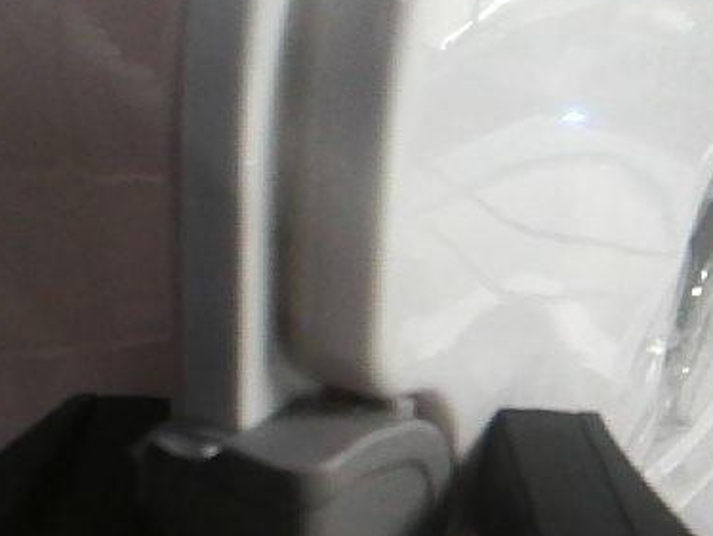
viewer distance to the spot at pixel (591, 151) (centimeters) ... 13.5
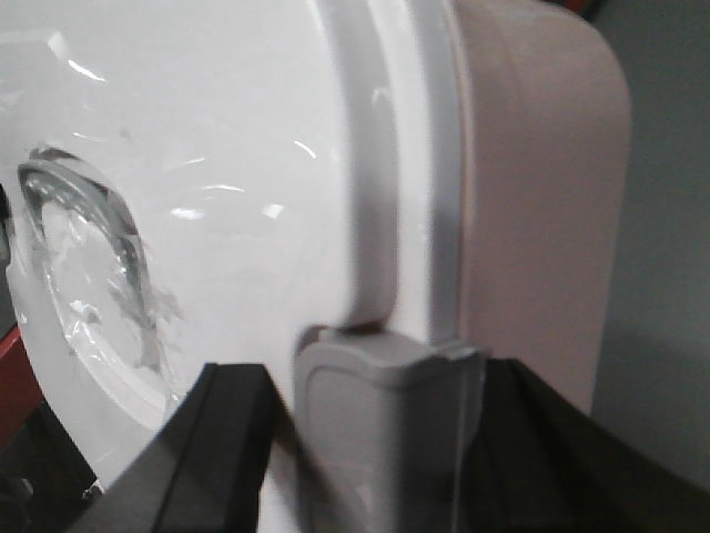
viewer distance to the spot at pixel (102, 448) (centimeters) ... 29.0
